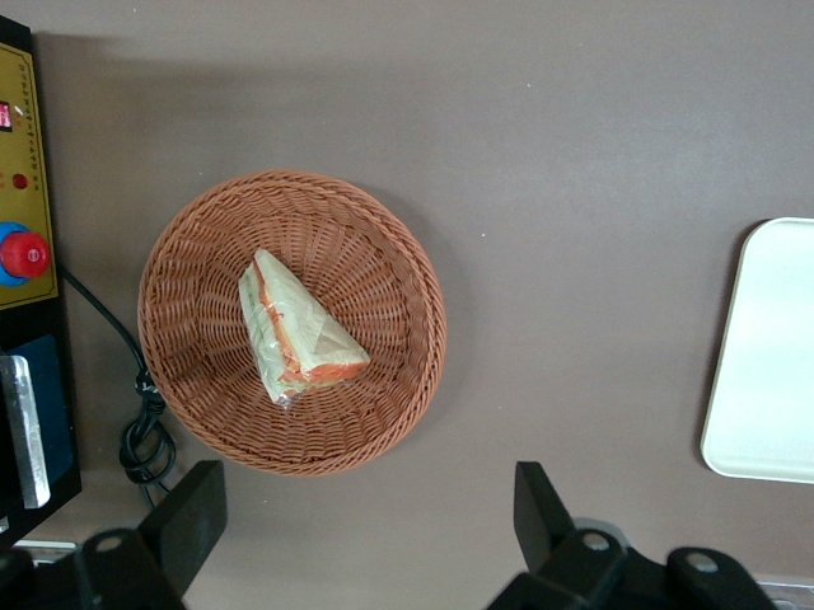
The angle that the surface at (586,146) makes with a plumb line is 90°.
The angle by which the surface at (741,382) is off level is 1°.
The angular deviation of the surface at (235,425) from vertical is 32°.
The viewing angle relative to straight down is 12°.
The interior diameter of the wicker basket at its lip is 272 millimeters.
